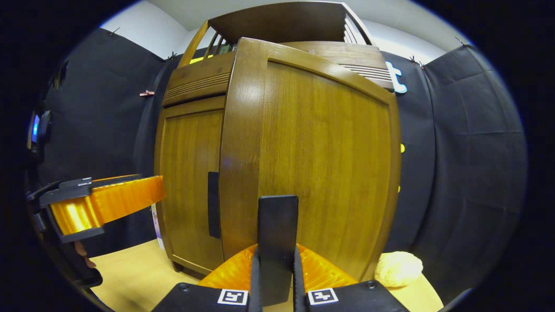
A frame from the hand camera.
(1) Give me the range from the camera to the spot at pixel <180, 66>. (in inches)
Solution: 17.0 in
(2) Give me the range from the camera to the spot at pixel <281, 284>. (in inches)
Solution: 3.9 in
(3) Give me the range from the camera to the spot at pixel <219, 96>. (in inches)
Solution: 13.6 in
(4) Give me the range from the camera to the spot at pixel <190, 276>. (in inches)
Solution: 15.2 in
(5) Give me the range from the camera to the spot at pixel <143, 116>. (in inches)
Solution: 31.6 in
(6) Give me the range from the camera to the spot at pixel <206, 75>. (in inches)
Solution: 14.3 in
